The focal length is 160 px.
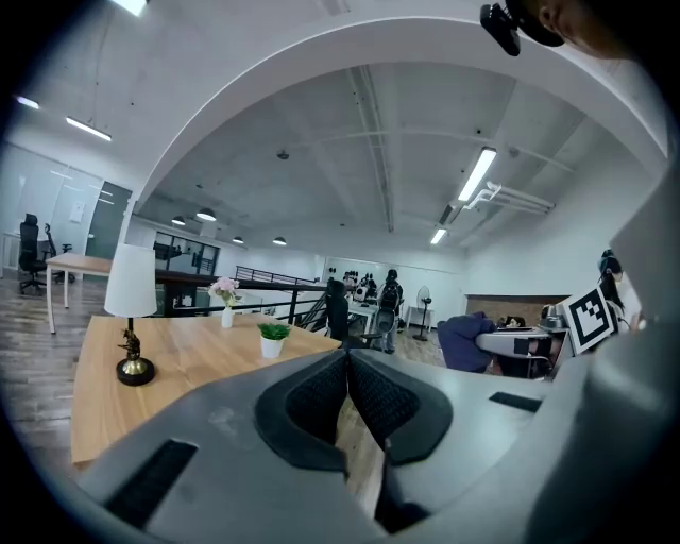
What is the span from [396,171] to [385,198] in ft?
3.511

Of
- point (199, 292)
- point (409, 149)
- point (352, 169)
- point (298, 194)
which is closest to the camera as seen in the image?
point (409, 149)

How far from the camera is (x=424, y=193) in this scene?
3168 millimetres

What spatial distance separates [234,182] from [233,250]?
3633 mm

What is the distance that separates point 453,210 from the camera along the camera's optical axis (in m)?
2.657

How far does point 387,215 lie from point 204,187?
18.006ft

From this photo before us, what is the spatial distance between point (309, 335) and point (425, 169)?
3229 millimetres

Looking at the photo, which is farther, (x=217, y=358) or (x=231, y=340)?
(x=231, y=340)

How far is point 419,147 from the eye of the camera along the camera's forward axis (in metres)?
2.028

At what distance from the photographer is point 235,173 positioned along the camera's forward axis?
3.083 m

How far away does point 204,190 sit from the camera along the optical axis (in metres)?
3.668

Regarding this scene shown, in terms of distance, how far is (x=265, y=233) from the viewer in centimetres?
613.2

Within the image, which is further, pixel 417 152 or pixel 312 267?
pixel 312 267

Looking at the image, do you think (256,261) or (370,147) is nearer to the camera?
(370,147)

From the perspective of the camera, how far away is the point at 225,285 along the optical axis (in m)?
0.763

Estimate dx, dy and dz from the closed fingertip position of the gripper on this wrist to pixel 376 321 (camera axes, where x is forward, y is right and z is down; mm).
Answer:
(2445, 567, 799)

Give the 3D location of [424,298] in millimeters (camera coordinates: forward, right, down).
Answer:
(3938, 2186, 740)

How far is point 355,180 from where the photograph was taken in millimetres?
3244

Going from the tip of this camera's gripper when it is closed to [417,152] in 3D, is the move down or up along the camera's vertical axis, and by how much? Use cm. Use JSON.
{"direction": "up", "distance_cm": 200.1}

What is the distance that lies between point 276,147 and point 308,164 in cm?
71.7

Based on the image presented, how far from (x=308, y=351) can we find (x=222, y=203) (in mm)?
5984

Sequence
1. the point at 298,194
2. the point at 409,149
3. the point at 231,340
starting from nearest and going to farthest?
1. the point at 231,340
2. the point at 409,149
3. the point at 298,194

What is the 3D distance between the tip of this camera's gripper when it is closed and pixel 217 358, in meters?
0.698

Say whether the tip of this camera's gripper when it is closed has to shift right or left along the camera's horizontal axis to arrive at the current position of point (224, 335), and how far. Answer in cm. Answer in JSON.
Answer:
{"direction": "left", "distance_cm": 63.2}

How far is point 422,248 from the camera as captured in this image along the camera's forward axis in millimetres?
5310

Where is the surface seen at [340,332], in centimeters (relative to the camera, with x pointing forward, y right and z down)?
(150.3, -1.5, 60.6)

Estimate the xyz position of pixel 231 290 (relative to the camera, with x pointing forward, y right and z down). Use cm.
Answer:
(78.7, -62.0, 11.4)
